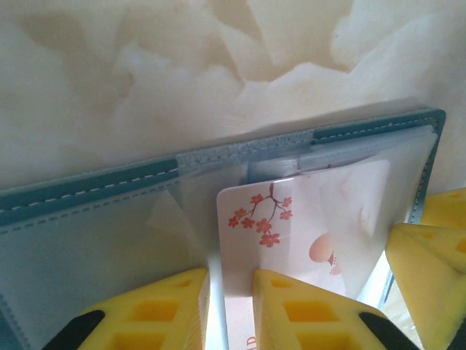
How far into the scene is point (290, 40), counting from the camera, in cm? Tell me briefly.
The z-distance from the camera to point (290, 40) is 7.3 cm.
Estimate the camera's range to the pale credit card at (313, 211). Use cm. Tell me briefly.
The pale credit card at (313, 211) lies at roughly 9.2 cm from the camera.
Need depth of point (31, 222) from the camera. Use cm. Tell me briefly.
Looking through the camera, point (31, 222) is about 6.6 cm away.
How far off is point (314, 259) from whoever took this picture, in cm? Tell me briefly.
The distance between the lens and point (314, 259) is 10.2 cm.
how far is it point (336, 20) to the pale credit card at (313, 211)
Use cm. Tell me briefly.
The pale credit card at (313, 211) lies at a distance from point (336, 20) of about 5.5 cm.
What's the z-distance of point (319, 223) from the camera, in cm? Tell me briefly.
Point (319, 223) appears at a camera distance of 9.6 cm.
